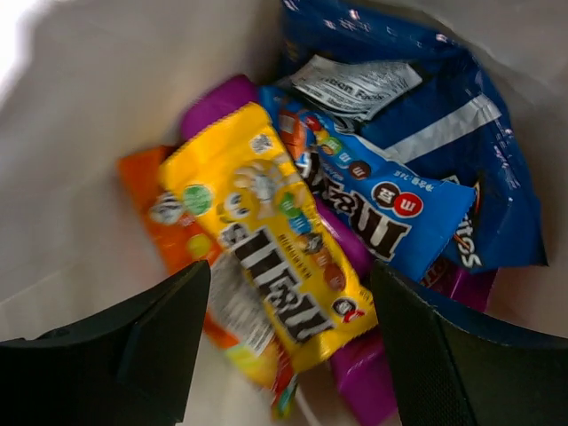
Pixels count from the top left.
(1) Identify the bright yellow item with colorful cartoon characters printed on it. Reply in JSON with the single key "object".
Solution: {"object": "candy packet"}
(2) depth from camera for the yellow packet near (266, 240)
I need it in cm.
Solution: 17 cm
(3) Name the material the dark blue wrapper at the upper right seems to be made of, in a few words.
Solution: thin plastic film
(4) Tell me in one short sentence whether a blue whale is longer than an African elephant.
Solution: Yes, a blue whale is much longer than an African elephant.
(5) Estimate depth: the magenta pouch near (364, 373). I need it in cm.
Solution: 17 cm
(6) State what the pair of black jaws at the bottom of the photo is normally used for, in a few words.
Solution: gripping and picking up objects
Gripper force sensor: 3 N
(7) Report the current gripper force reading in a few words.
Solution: 3 N
